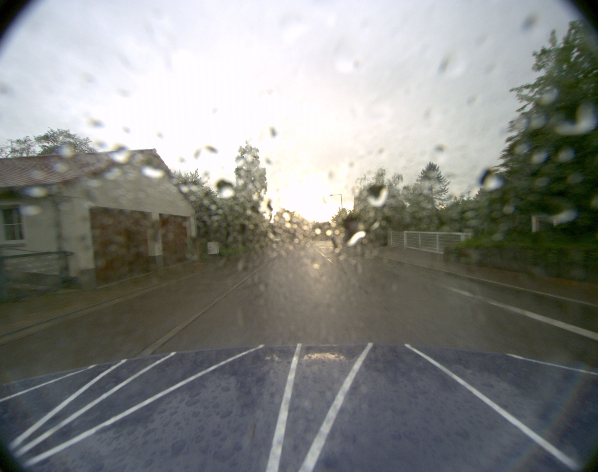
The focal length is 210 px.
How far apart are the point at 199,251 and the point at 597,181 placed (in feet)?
54.7

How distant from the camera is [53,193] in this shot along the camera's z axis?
5998 mm

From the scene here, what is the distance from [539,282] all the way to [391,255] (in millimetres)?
9338

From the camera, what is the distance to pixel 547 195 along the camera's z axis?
5.58 m

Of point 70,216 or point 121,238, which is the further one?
point 121,238

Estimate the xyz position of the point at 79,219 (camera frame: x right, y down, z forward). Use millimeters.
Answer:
(-6567, -552, 6249)

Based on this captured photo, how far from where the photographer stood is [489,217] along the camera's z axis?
28.5ft

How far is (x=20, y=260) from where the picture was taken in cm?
613

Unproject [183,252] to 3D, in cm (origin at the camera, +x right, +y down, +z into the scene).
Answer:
(-706, 86, 1273)

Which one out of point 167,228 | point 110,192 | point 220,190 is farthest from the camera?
point 220,190

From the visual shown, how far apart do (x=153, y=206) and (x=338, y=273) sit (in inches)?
357

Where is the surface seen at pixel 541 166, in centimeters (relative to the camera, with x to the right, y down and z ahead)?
(710, -211, 618)

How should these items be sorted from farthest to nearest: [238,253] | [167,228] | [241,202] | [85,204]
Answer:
[241,202]
[238,253]
[167,228]
[85,204]

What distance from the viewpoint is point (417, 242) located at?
1507cm

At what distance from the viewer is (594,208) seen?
5417 mm

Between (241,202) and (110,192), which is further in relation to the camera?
(241,202)

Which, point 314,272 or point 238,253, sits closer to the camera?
point 314,272

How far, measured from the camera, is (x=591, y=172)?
5.01 metres

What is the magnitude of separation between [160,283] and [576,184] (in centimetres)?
1293

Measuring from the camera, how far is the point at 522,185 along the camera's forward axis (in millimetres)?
6842

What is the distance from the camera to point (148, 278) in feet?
29.7

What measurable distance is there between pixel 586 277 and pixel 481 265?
2.99m

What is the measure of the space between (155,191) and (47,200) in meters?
4.22
